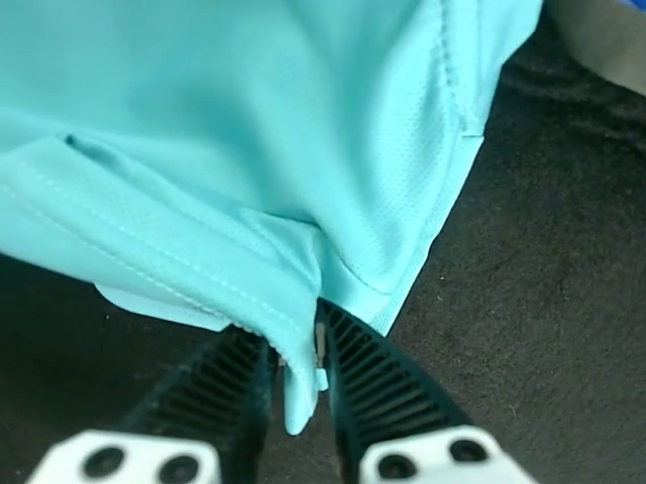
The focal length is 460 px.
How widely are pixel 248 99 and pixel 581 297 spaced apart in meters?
0.146

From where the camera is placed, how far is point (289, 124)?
0.138m

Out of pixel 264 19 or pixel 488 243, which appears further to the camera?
pixel 488 243

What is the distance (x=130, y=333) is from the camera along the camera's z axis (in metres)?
0.186

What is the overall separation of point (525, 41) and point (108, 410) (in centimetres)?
21.6

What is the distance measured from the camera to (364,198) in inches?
5.50

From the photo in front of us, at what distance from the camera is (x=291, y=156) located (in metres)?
0.140

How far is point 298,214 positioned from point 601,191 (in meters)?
0.108

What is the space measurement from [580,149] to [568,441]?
13.4cm

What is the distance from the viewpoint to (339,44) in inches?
5.13

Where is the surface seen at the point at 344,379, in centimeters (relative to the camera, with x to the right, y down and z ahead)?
(0.6, 3.0, 9.6)

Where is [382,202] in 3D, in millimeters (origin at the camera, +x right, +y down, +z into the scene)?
(19, -10, 139)

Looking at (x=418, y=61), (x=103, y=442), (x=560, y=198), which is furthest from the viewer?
(x=560, y=198)

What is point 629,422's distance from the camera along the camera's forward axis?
203 millimetres

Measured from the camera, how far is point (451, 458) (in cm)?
7.4

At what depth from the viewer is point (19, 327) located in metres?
0.185

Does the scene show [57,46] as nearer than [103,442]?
No

